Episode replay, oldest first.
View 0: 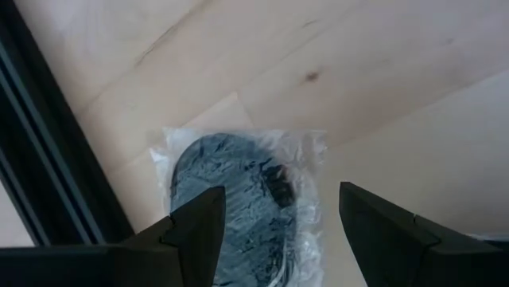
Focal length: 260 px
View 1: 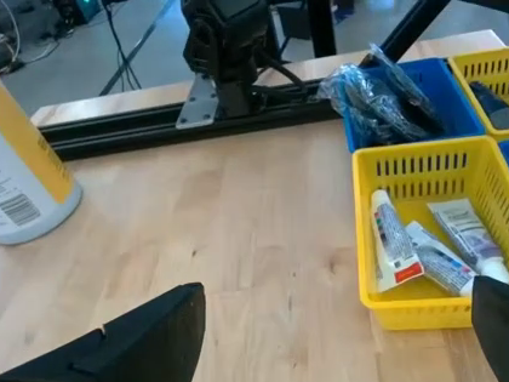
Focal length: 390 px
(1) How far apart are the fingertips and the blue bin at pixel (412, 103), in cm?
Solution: 31.3 cm.
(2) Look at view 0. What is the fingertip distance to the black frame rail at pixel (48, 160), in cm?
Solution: 15.3 cm.
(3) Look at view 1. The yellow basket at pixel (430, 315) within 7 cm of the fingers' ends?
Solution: No.
